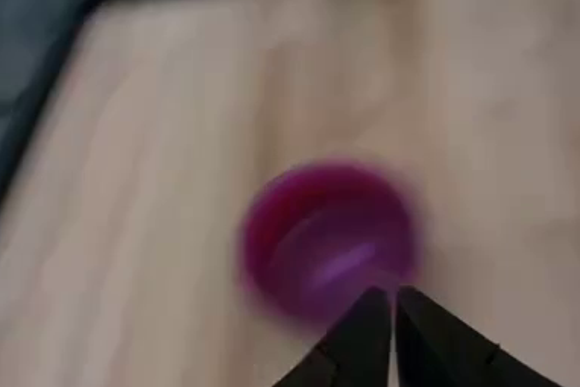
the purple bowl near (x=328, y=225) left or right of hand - Left.
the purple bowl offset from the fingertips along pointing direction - 23 cm.
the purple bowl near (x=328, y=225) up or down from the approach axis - Down.
